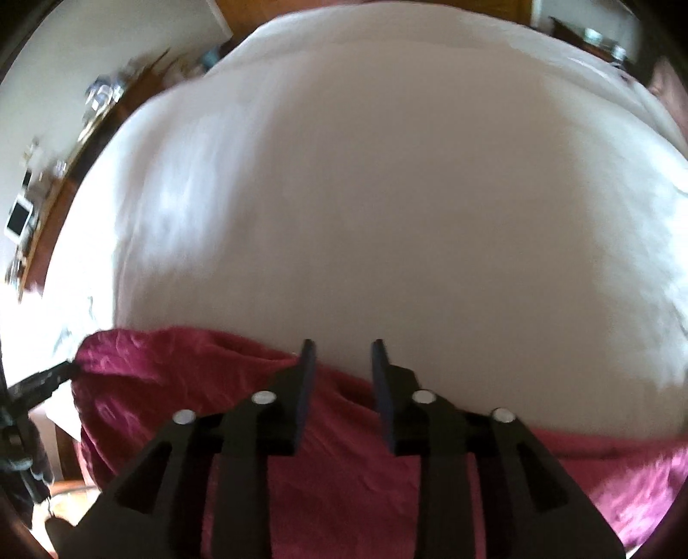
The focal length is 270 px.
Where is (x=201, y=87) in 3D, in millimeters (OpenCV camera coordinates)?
(-236, -332, 310)

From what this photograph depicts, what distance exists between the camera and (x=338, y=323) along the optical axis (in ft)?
0.65

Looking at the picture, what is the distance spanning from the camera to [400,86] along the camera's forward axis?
0.22 meters

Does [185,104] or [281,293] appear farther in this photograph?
[185,104]

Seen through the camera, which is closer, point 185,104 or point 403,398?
point 403,398

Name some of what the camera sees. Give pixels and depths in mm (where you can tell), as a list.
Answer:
- white sheet [366, 194]: 209 mm
- pants [172, 387]

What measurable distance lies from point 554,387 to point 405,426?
0.17 meters

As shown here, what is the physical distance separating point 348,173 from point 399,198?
0.165 feet

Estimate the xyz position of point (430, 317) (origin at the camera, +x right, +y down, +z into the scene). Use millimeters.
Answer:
(64, 24, 181)

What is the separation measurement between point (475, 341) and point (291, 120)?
273 millimetres

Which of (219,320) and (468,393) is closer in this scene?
(468,393)

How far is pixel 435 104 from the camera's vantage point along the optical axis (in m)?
0.21

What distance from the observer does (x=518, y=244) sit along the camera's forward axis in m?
0.17

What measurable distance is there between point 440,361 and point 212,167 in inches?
12.01

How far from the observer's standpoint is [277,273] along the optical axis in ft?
0.71

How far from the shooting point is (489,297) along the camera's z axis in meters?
0.17

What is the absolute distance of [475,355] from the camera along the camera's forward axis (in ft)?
0.55

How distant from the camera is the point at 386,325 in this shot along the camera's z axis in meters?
0.19
